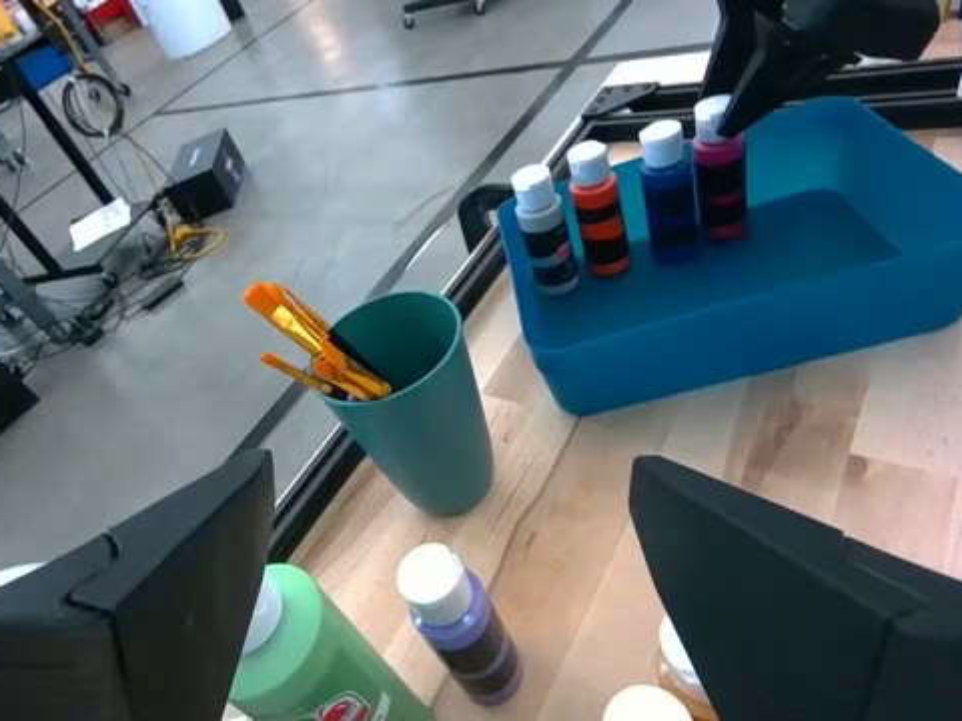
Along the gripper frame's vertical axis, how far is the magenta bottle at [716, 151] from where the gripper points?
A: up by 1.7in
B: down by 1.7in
A
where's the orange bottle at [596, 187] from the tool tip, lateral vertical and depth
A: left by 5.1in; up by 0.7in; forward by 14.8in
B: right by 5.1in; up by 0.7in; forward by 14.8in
B
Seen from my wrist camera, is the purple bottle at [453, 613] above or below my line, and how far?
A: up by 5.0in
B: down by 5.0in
B
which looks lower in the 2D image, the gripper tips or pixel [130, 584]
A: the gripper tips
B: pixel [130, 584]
B
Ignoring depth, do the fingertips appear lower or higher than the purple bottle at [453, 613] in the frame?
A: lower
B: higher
B
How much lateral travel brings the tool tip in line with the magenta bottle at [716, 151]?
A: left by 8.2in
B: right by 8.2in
B
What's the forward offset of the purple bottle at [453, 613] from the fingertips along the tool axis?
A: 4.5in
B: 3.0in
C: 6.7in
A
